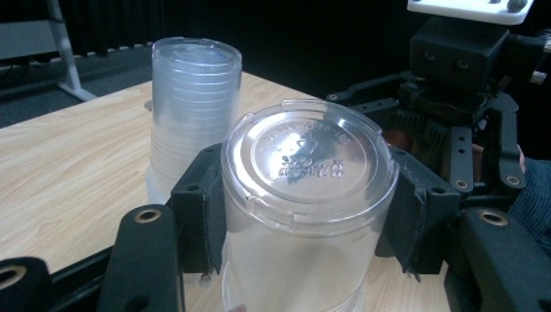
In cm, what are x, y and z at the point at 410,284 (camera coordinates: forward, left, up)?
(27.2, -13.0, -12.4)

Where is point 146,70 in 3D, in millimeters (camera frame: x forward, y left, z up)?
(2054, 945, 626)

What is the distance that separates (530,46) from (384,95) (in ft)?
0.268

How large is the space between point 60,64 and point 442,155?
7.836ft

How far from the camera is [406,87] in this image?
192mm

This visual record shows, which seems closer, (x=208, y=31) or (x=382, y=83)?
(x=382, y=83)

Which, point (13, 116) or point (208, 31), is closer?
point (208, 31)

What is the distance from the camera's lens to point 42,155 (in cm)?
33.4

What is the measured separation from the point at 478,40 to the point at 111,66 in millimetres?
2348

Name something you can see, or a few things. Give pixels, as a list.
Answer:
- clear plastic cup (306, 156)

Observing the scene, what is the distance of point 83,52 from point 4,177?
2.211m

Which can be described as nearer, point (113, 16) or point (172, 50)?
point (172, 50)

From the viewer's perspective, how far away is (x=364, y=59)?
86.7 centimetres

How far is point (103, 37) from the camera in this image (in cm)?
210.4

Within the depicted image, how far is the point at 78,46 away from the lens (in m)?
1.994

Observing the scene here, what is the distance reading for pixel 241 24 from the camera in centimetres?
109.6

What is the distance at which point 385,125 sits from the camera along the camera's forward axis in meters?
0.193

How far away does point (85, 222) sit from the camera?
269 millimetres
